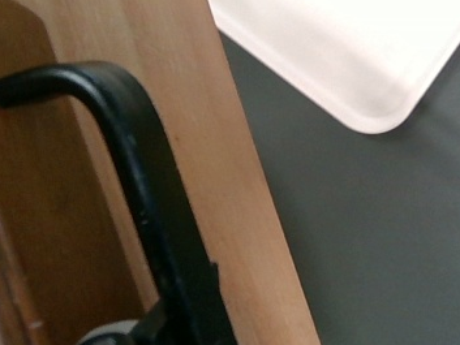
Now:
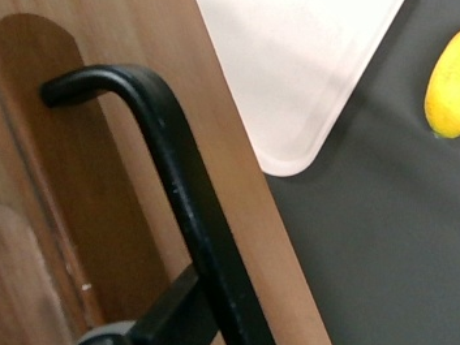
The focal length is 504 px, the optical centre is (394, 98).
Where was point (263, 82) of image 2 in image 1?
[355, 31]
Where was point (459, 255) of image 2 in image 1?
out of view
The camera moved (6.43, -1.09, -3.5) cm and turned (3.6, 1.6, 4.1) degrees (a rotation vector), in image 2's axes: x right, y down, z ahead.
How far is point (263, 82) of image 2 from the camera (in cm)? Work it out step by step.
In image 1: (355, 31)
Lens distortion: small
With the camera's turn undone = (355, 31) rotated by (-3.6, -1.6, -4.1) degrees = (338, 66)
Shift in x = 338 - 263 = 75 px
Pixels from centre = 338 - 394 = -56 px
Depth = (focal length * move right - pixels from centre * move ahead) / shift = (504 * 6.43 - (-56) * (-3.5)) / 75 = (3240.72 - 196) / 75 = 3044.72 / 75 = 40.6 cm
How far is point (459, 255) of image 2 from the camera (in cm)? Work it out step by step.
In image 1: out of view, so can't triangulate
Estimated depth: about 39.8 cm
